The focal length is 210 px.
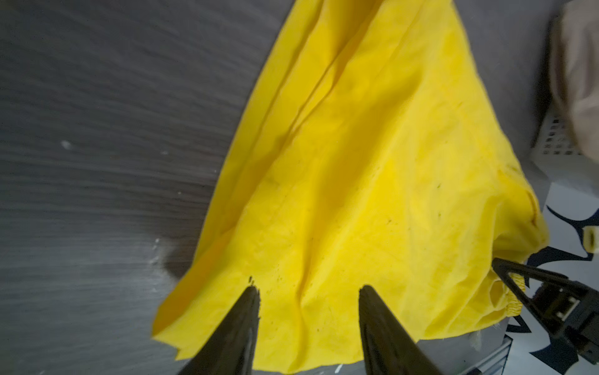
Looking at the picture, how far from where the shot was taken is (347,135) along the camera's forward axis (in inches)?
5.60

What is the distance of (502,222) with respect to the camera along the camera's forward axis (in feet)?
1.005

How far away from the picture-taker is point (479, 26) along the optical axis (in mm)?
221

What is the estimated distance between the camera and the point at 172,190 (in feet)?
0.377

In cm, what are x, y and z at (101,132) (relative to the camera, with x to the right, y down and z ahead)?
(-9.4, -2.0, 9.7)

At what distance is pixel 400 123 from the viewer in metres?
0.145

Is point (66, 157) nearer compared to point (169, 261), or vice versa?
point (66, 157)

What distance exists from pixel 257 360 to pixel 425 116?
0.220 m

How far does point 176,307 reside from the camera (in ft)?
0.391

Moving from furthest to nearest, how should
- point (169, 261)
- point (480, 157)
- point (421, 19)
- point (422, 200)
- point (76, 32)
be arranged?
point (480, 157) > point (422, 200) > point (421, 19) > point (169, 261) > point (76, 32)

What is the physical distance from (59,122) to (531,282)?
475 millimetres

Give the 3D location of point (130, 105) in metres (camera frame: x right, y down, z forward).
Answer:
(-0.084, -0.033, 0.100)

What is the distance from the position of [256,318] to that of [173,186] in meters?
0.077

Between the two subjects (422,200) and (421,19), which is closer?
(421,19)

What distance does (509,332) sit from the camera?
0.578 meters

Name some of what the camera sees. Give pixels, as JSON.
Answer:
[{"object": "hem", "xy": [293, 367]}]

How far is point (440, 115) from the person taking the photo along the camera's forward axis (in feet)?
0.610

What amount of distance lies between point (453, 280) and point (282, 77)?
1.007 ft
